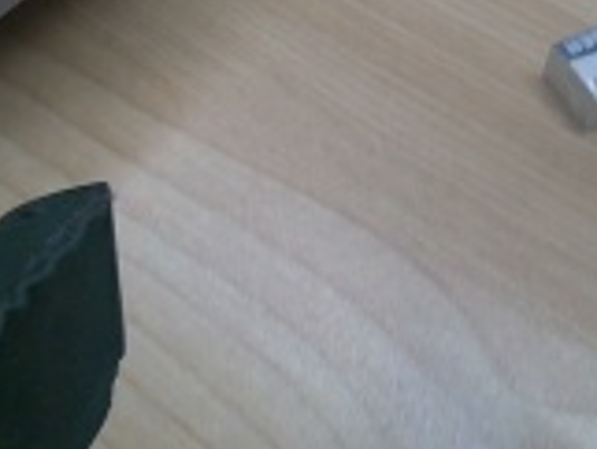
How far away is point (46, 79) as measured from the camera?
7.21 inches

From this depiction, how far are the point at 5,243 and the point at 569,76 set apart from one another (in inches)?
4.84

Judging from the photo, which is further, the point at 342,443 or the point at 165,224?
the point at 165,224

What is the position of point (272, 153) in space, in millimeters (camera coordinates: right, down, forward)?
(-5, -15, 171)

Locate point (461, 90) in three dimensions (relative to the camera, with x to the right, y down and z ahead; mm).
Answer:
(36, -30, 175)

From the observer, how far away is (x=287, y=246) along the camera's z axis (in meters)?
0.160

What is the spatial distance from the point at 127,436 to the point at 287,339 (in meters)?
0.032

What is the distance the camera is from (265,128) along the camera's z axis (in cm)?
17.4

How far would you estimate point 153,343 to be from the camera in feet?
0.501

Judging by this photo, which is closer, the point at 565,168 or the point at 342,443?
the point at 342,443

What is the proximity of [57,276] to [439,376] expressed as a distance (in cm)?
8.4

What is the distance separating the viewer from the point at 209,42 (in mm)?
186

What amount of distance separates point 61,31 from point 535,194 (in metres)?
0.114

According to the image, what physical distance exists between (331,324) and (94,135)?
0.220ft

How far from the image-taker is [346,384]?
0.147 metres

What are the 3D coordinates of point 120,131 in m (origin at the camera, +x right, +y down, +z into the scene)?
(-0.038, -0.020, 0.176)

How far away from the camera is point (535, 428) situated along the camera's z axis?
141mm

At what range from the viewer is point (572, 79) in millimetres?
165

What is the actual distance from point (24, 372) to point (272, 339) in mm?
80

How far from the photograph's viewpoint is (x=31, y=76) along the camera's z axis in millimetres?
184
